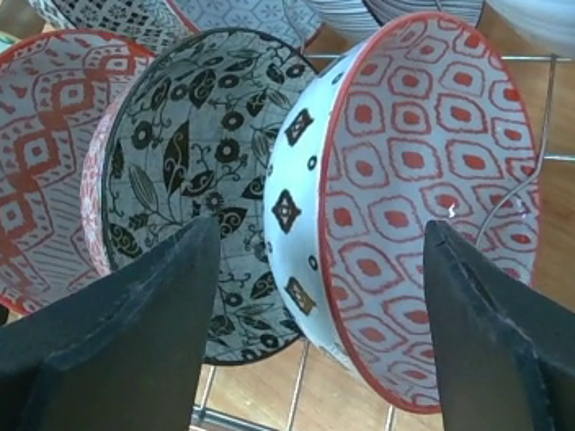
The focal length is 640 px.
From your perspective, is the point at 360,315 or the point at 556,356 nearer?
the point at 556,356

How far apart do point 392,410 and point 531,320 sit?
0.20 m

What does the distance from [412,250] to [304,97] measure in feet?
0.29

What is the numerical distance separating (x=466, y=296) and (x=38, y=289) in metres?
0.22

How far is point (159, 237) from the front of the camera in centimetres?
25.7

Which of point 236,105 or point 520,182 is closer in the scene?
point 520,182

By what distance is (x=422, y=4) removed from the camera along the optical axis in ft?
0.92

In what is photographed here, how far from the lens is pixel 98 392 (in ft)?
0.27

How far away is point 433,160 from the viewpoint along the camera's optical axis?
9.35 inches

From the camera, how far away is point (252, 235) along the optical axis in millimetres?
278

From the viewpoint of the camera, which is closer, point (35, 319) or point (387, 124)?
point (35, 319)

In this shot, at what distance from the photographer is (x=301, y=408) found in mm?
292

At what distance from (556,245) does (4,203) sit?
236 millimetres

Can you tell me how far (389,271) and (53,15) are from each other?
188mm

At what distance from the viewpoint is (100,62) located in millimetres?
281

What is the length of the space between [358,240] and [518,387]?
0.16 metres

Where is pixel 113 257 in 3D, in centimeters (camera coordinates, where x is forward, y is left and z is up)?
(19.2, 5.0, -1.2)

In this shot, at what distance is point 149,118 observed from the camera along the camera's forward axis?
245 millimetres

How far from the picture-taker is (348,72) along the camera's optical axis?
0.515ft

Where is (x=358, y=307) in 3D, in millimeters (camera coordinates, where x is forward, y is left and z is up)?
(220, -25, -31)

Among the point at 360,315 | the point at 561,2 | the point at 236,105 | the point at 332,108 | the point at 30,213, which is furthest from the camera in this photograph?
the point at 30,213

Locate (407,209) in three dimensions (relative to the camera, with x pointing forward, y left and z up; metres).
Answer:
(0.240, -0.046, 0.002)

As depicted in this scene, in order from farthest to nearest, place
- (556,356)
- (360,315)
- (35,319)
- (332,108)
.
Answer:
(360,315) > (332,108) > (35,319) > (556,356)
